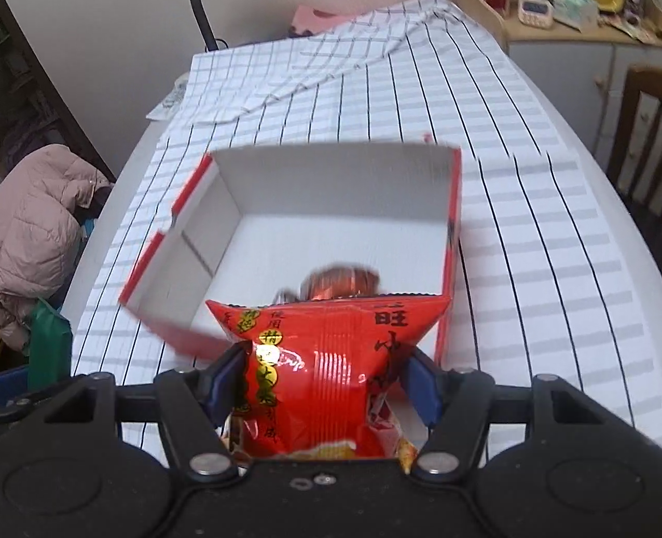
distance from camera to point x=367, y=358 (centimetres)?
around 11.9cm

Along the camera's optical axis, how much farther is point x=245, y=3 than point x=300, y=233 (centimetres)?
around 38.9cm

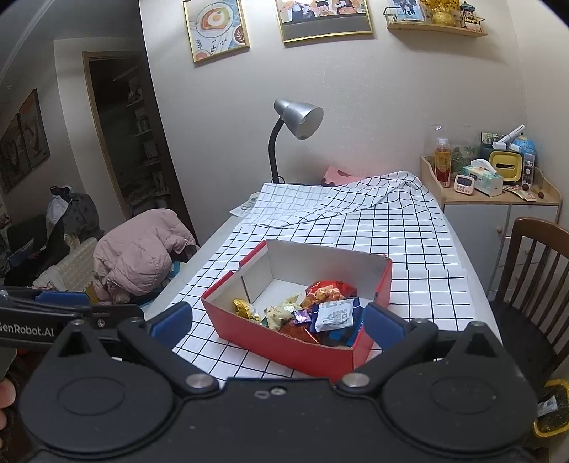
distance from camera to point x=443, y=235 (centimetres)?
around 64.8cm

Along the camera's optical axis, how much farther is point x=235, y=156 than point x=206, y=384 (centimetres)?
around 120.6cm

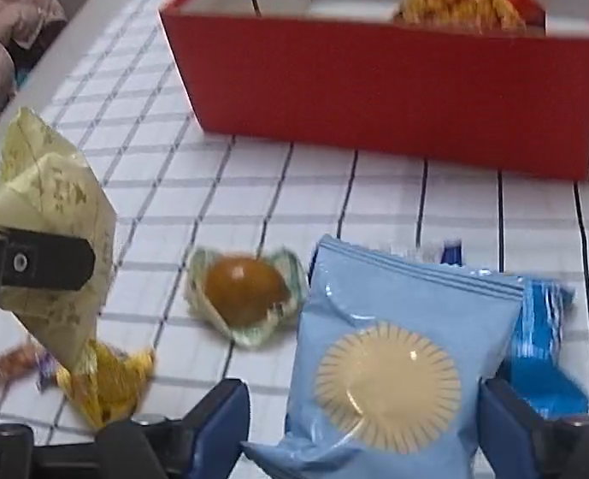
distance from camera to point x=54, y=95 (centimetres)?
around 59.1cm

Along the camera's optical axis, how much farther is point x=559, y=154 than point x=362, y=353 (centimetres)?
around 21.1cm

